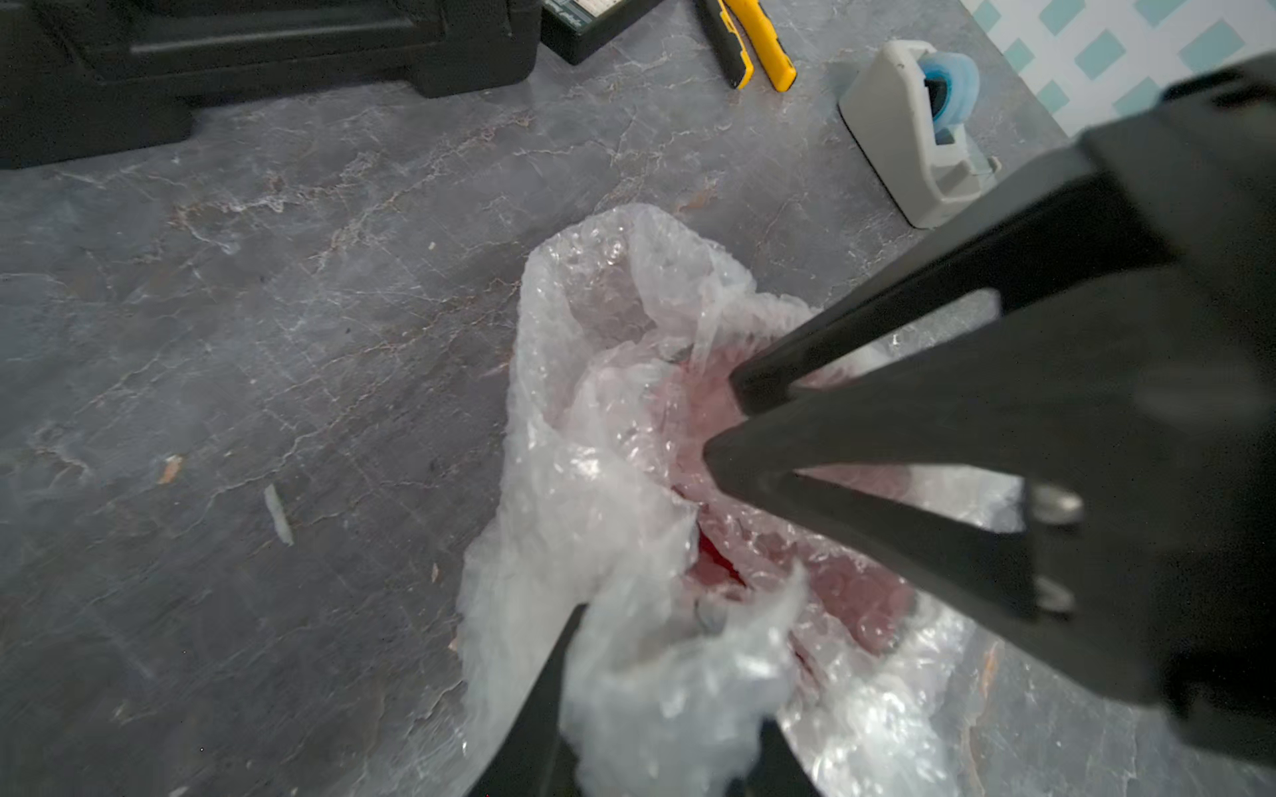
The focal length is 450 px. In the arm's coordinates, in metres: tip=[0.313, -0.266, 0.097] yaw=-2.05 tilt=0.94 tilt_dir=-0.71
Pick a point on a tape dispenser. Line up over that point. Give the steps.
Tape dispenser: pixel (904, 130)
Going straight down, the gripper lands at: (576, 627)
Offset right in the picture: about 0.207 m
Offset up in the picture: about 0.288 m
Picture right, in the arm's axes = (cos(yaw), sin(yaw)) = (cos(-2.05), sin(-2.05)) = (-0.461, -0.887)
Picture up, in the arm's axes = (-sin(yaw), cos(yaw)) = (0.887, -0.461)
Move = offset right * picture right + offset up * picture up = 0.207 * (-0.461, -0.887) + 0.288 * (0.887, -0.461) = (0.160, -0.316) m
Goal = tip + move = (0.313, -0.266) + (0.160, -0.316) = (0.473, -0.582) m
Distance to move = sqrt(0.160^2 + (-0.316)^2) = 0.354 m
Already lined up (within 0.02 m)? 0.354 >= 0.02, so no
